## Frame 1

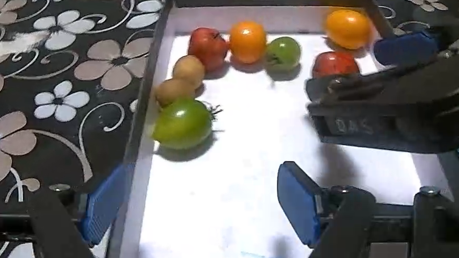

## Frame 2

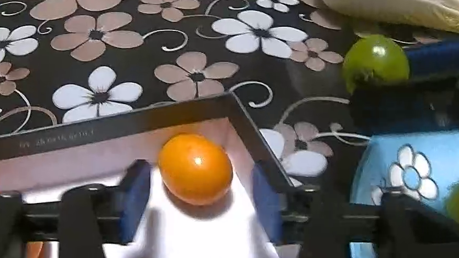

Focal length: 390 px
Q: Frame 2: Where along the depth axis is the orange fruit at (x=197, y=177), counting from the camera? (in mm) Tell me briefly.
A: Roughly 168 mm.
